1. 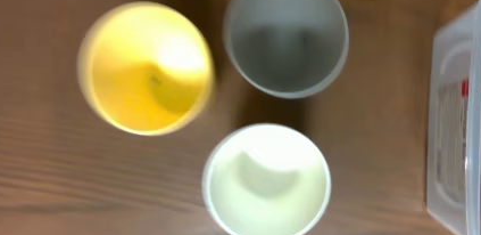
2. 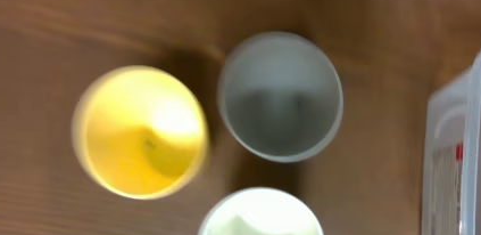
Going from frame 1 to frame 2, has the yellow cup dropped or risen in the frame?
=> dropped
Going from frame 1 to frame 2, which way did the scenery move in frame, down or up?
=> down
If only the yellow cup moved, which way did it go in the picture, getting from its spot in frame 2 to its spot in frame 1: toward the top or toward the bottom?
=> toward the top
